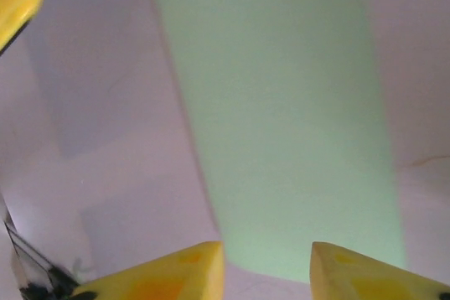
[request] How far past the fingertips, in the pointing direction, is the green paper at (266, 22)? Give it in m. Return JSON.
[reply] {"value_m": 0.062}
